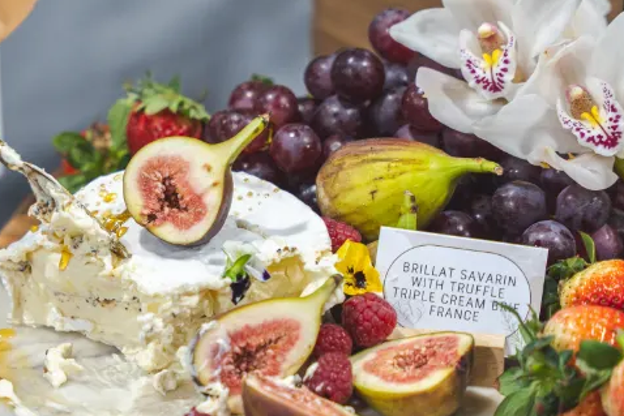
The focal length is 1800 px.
Q1. Could you work out the distance between the soft white cheese seen at (158,269) and the white label card seen at (460,282)?
A1. Roughly 11.9 cm.

Q2. depth of the halved fig seen at (184,185)
A2. Roughly 73.8 cm.

Q3. How far from the halved fig seen at (184,185) is the spot at pixel (483,26)?
A3. Roughly 14.3 cm.

Q4. What's the distance from my viewpoint to the white label card seen at (460,282)?
A4. Roughly 71.0 cm.

Q5. I'd like the distance from the camera to the soft white cheese seen at (158,269).
A5. Roughly 71.6 cm.

Q6. what is distance between the spot at pixel (550,116) and the spot at pixel (568,77)
A6. Roughly 2.0 cm.

Q7. How far away from the viewer does the spot at pixel (483,26) sit?
A7. Roughly 75.0 cm.

Q8. Checking: how far is the spot at pixel (550,116) from my camera right now?
A8. Roughly 72.8 cm.

